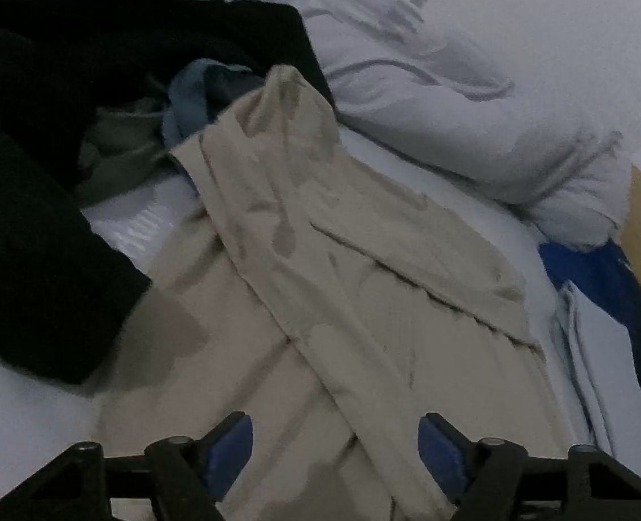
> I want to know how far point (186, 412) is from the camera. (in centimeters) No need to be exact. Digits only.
18
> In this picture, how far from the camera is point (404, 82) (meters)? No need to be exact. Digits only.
0.67
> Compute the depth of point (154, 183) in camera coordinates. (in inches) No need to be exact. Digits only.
12
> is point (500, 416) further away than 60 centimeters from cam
No
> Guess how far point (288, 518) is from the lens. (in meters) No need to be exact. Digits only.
0.17
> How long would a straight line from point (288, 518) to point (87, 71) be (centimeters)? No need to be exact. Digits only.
32
